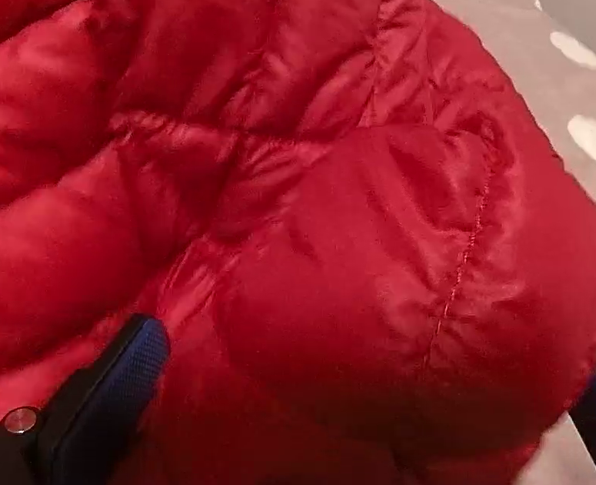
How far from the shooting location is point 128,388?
0.324 ft

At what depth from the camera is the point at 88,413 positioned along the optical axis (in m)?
0.081

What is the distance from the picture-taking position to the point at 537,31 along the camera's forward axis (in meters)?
0.465

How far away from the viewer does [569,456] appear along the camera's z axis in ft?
0.591

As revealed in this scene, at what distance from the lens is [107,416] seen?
0.088 meters

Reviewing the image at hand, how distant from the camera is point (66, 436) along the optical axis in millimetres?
72

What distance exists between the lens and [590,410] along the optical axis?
0.268 ft

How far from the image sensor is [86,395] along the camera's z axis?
83 millimetres
